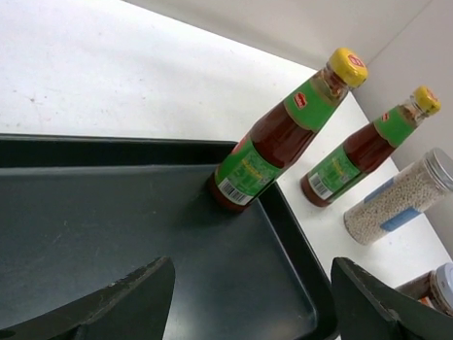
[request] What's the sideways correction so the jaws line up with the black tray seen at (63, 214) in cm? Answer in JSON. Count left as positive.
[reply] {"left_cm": 15.0}
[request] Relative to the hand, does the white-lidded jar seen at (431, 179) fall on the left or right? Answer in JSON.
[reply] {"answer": "right"}
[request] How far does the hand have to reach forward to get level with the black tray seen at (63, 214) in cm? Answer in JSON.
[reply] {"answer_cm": 10.9}
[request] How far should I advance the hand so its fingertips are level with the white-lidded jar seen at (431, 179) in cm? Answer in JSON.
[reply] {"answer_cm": 23.7}
